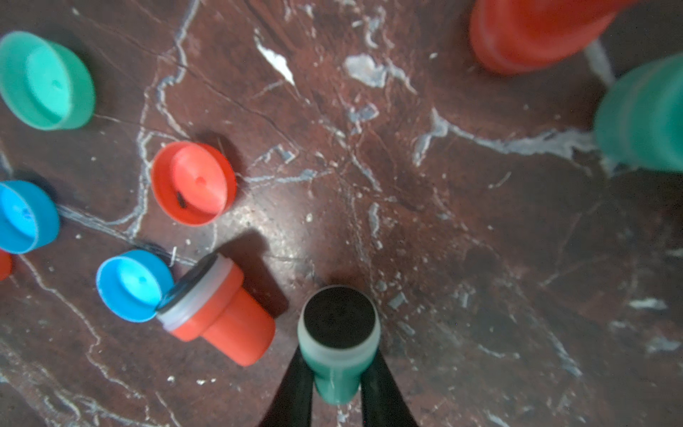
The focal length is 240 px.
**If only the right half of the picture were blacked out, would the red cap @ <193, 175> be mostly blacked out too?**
No.

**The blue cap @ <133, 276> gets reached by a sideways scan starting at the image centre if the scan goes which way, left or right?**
Left.

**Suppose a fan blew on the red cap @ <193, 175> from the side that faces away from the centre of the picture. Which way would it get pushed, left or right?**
Right.

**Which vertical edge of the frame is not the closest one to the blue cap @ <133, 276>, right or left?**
Right.

